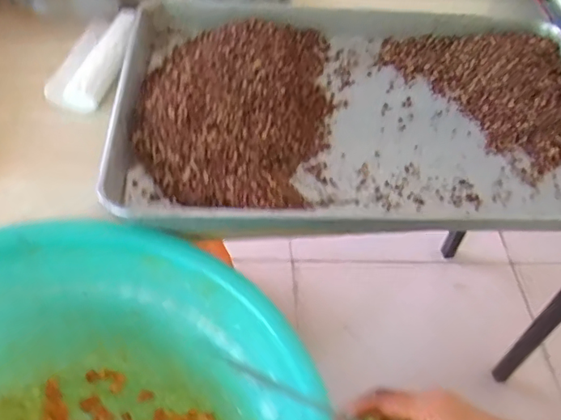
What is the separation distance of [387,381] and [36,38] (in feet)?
3.392

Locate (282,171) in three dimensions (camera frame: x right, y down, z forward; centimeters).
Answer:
(0.2, -4.1, 61.6)

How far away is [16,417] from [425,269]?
1.074 meters

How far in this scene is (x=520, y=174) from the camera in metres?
0.666

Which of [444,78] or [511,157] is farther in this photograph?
[444,78]

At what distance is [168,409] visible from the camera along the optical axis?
2.032 ft

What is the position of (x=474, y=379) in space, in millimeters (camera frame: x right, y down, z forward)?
(460, 402, 1281)

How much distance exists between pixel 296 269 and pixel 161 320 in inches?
34.10

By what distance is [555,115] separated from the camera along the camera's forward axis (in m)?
0.713

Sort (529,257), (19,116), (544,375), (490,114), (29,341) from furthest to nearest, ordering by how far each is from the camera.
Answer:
(529,257) → (544,375) → (490,114) → (19,116) → (29,341)

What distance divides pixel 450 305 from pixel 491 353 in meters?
0.150

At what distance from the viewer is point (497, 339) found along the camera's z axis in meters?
1.350

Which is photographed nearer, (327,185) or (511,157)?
(327,185)

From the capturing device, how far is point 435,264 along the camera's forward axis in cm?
144.2

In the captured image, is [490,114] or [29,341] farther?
[490,114]

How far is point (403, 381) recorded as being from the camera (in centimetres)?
131.1

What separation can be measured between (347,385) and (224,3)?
3.083 feet

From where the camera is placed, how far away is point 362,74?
0.772 m

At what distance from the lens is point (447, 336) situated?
133.6cm

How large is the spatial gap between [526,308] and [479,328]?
0.650ft

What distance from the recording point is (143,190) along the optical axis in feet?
1.938

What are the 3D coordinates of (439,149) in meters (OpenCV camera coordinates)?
(0.194, -0.073, 0.678)

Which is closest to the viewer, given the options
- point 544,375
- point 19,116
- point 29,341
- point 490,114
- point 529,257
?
point 29,341
